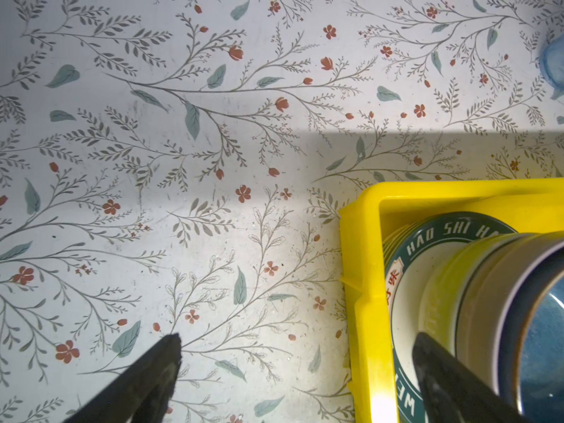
Question: Give me the direct distance from point column 376, row 38 to point column 328, row 32. Answer in metres.
Answer: approx. 0.062 metres

Question: In this picture, how far from the camera is point column 22, row 329? Answer in metres.
Answer: approx. 0.224 metres

Question: farther from camera: point column 465, row 304 or point column 328, row 32?
Answer: point column 328, row 32

Question: Quick one: depth of point column 188, row 392? Answer in metres.
Answer: approx. 0.230 metres

Question: How far into the scene is point column 376, row 38, counting from the camera? Answer in metres.
Answer: approx. 0.291 metres

Question: What's the distance between point column 528, row 256 and point column 188, row 392? Answer in metres.
Answer: approx. 0.288 metres

